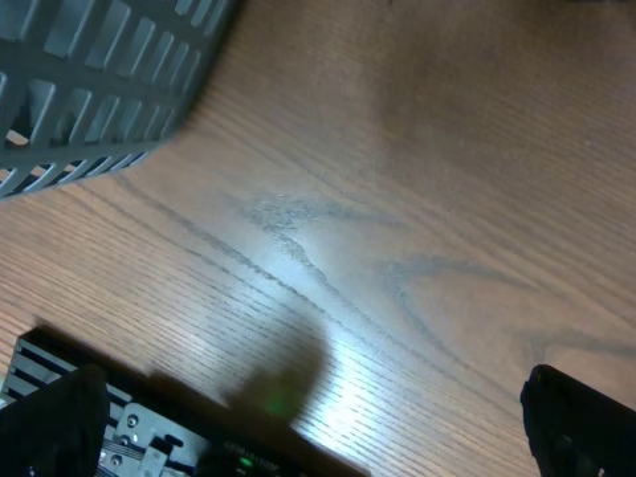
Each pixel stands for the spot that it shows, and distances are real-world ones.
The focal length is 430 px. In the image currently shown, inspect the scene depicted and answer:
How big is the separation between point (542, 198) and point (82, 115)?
0.898 ft

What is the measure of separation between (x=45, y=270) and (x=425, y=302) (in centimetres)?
29.6

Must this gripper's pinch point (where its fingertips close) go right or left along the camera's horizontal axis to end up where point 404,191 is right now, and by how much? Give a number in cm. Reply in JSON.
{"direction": "right", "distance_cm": 6.2}

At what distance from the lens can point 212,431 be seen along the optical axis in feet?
1.07

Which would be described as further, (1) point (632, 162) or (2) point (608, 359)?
(2) point (608, 359)

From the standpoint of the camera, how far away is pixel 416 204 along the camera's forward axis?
298 mm

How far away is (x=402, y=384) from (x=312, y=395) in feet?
0.23

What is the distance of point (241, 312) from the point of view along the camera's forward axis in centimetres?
32.4

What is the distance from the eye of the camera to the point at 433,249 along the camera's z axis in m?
0.30

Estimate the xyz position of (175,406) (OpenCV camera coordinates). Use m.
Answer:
(-0.113, 0.133, 0.337)

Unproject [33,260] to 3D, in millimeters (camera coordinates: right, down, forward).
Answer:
(-227, 17, 336)

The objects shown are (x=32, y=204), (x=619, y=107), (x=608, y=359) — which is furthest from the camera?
(x=32, y=204)

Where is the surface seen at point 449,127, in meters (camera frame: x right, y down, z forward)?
(0.087, -0.073, 0.287)

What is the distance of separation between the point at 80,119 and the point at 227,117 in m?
0.13

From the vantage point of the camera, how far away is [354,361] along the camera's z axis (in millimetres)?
322

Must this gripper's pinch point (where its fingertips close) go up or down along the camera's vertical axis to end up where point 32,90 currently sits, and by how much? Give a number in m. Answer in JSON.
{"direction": "up", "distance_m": 0.086}

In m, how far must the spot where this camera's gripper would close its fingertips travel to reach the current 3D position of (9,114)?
0.14

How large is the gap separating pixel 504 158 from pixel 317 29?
15.0cm

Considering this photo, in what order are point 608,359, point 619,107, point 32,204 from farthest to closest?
1. point 32,204
2. point 608,359
3. point 619,107

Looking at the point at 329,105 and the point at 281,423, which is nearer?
the point at 329,105

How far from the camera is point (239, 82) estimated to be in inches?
11.67

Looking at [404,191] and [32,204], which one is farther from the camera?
[32,204]

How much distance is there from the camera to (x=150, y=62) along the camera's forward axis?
21.1cm

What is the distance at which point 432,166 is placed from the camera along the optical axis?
29.2 centimetres

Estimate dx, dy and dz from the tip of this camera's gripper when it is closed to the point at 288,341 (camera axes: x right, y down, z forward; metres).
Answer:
(-0.020, 0.044, 0.229)

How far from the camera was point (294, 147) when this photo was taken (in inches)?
11.80

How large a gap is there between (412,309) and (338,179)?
107 millimetres
